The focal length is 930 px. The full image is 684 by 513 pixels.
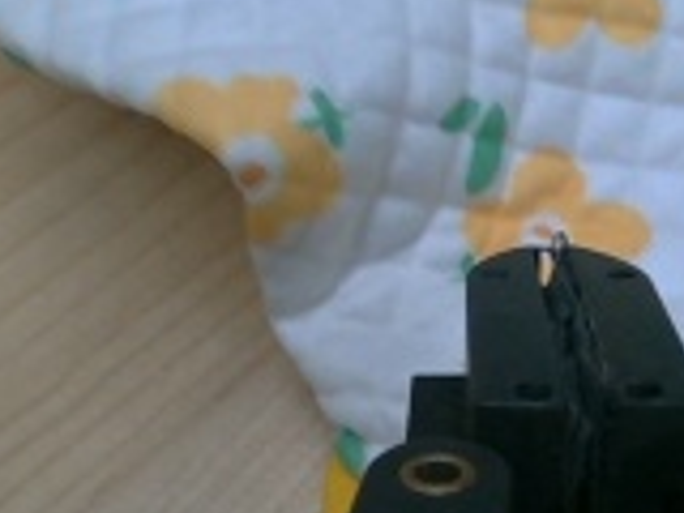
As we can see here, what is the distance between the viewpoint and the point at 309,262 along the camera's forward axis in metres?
0.14

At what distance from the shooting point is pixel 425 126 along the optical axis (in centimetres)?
14.2

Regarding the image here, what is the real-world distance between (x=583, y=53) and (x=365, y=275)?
0.05 m

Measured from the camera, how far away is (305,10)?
0.14 meters

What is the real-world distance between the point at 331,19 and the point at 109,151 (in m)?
0.06

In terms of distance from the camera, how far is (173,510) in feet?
0.46

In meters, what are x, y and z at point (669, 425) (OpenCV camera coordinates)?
(0.027, 0.014, 0.075)

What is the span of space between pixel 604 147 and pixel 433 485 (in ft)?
0.31

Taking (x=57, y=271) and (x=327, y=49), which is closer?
(x=327, y=49)

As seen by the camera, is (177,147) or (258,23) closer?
(258,23)

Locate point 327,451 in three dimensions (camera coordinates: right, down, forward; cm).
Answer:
(-0.2, 3.0, 14.2)

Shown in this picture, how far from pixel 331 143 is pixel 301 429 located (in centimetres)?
4.4

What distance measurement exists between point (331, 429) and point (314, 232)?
0.03m

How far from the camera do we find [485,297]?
0.10 m

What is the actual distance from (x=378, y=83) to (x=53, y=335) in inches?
2.64

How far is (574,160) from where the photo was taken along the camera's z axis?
0.15m

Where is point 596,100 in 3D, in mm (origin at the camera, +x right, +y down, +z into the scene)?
(42, -26, 150)

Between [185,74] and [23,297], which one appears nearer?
[185,74]

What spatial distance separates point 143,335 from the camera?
155 millimetres

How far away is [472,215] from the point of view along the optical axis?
5.69 inches

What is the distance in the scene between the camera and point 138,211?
16.7cm
